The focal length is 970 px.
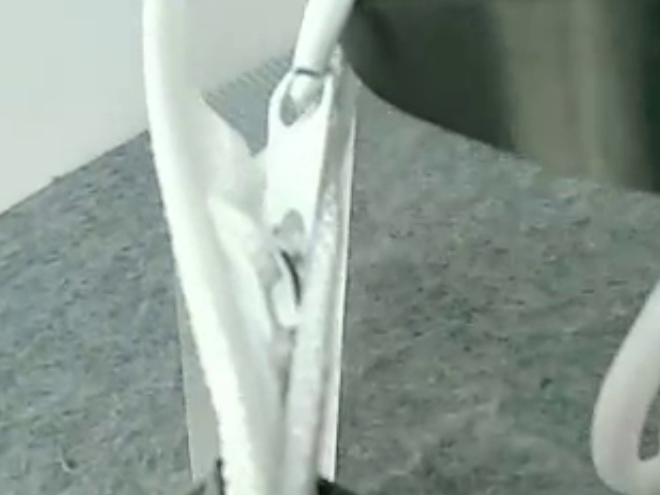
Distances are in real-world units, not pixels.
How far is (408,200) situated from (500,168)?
0.138 feet

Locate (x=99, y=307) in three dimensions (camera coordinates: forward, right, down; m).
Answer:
(0.404, -0.096, 0.025)

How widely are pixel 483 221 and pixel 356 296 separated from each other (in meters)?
0.06

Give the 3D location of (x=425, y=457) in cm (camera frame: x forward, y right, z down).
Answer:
(31.5, 3.2, 7.0)

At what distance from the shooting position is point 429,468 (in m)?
0.31

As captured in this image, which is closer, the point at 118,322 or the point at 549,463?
the point at 549,463

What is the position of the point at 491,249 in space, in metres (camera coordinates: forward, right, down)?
(0.382, 0.064, 0.001)

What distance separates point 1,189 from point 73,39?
0.288ft

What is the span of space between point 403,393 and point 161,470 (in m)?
0.09

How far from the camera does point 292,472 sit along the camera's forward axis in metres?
0.11

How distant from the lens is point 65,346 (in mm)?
391

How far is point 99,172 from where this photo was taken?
473mm

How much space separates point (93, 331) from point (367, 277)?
0.11 meters

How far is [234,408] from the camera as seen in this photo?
0.377 feet

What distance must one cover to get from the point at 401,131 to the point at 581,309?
0.448ft

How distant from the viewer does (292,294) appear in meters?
0.12

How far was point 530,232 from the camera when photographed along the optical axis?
1.263 ft

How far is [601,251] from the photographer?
369mm

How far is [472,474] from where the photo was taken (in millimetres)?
306
